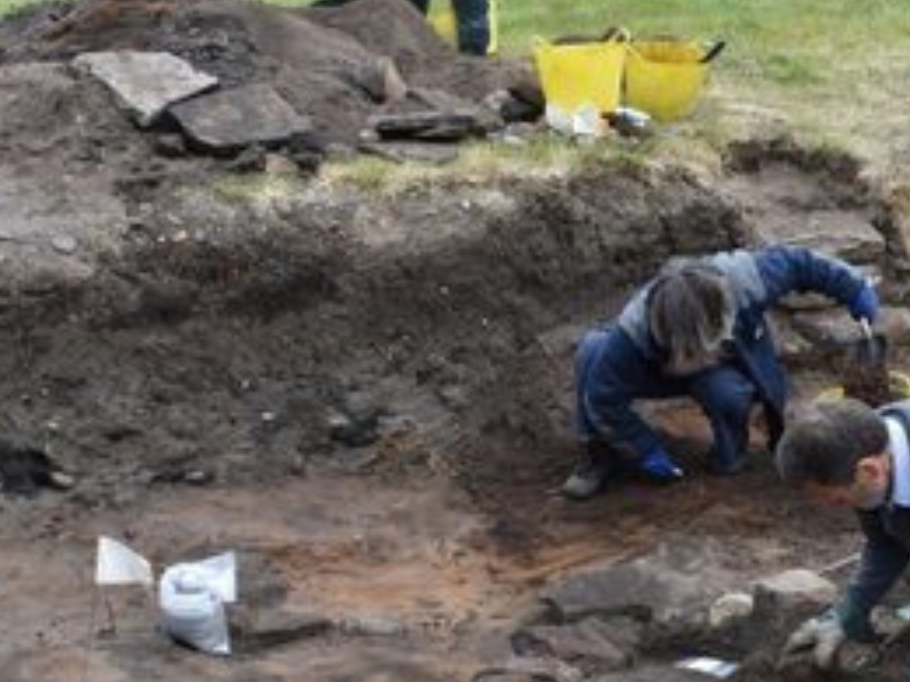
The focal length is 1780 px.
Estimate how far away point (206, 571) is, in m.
6.00
